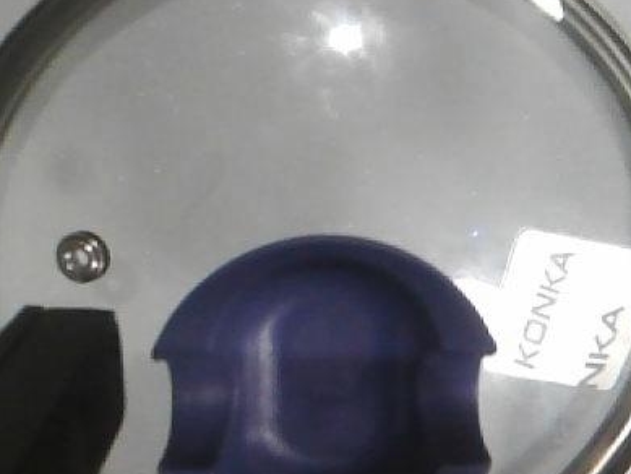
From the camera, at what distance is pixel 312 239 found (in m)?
0.130

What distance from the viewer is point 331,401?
146 mm

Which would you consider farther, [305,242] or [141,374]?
[141,374]

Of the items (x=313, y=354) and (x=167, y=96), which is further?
(x=167, y=96)

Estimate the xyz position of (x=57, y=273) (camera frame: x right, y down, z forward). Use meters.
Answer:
(-0.059, 0.008, 0.193)

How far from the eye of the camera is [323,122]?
182mm

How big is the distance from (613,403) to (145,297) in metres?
0.121

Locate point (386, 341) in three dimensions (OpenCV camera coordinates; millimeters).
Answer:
(13, 18, 141)

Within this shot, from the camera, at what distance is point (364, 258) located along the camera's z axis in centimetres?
13.0

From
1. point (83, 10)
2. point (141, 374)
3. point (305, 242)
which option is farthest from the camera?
point (141, 374)

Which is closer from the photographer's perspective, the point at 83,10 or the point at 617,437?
the point at 83,10

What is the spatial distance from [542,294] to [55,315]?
126 mm

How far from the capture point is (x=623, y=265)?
0.192 m

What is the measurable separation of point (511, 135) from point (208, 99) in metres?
0.070

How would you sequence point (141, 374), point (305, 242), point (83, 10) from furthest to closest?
point (141, 374) → point (83, 10) → point (305, 242)

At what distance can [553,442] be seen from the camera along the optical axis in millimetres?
207

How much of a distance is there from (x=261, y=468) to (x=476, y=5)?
10.7cm

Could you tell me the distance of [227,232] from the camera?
0.623 feet

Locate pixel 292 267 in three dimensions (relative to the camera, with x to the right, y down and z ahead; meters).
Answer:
(-0.004, 0.005, 0.134)

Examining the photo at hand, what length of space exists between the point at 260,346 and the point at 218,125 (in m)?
0.062

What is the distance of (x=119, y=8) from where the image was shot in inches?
6.89

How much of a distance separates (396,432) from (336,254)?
0.122ft

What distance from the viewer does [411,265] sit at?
129mm
